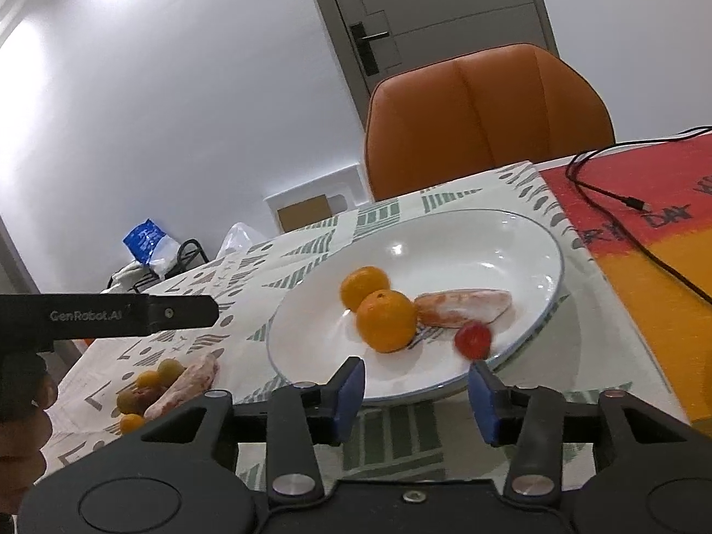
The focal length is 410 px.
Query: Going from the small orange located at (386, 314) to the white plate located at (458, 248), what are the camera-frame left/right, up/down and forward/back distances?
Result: right: 5.3cm; up: 4.6cm; forward: 7.1cm
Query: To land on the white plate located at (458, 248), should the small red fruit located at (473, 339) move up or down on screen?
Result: up
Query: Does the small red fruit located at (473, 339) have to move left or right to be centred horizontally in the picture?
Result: left
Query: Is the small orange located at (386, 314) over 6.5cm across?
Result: no
